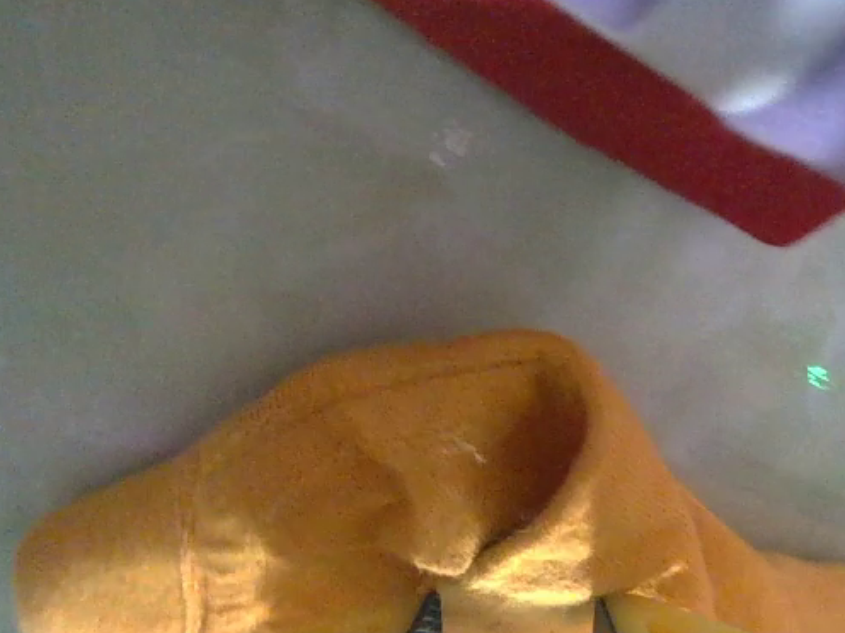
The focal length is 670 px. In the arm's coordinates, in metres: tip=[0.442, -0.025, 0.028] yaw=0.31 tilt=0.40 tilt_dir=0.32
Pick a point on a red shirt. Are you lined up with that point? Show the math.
Red shirt: at (644, 113)
Going straight down, the gripper lands at: (515, 584)
Offset right in the image: about 0.014 m
Offset up in the image: about 0.063 m
Image right, in the arm's axes = (cos(yaw), sin(yaw)) = (cos(0.31), sin(0.31)) = (0.952, 0.305)
Image up, in the arm's axes = (-sin(yaw), cos(yaw)) = (-0.305, 0.952)
Move = offset right * image right + offset up * image up = 0.014 * (0.952, 0.305) + 0.063 * (-0.305, 0.952) = (-0.006, 0.064) m
Target = tip + move = (0.442, -0.025) + (-0.006, 0.064) = (0.436, 0.039) m
Distance to move = sqrt((-0.006)^2 + 0.064^2) = 0.064 m
Lined up (within 0.02 m)? 0.064 >= 0.02, so no
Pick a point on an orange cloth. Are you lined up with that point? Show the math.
Orange cloth: at (389, 461)
Going straight down, the gripper lands at: (515, 584)
Offset right in the image: about -0.015 m
Offset up in the image: about 0.022 m
Image right, in the arm's axes = (cos(yaw), sin(yaw)) = (cos(0.31), sin(0.31)) = (0.952, 0.305)
Image up, in the arm's axes = (-sin(yaw), cos(yaw)) = (-0.305, 0.952)
Move = offset right * image right + offset up * image up = -0.015 * (0.952, 0.305) + 0.022 * (-0.305, 0.952) = (-0.021, 0.016) m
Target = tip + move = (0.442, -0.025) + (-0.021, 0.016) = (0.421, -0.009) m
Distance to move = sqrt((-0.021)^2 + 0.016^2) = 0.026 m
Lined up (within 0.02 m)? 0.026 >= 0.02, so no
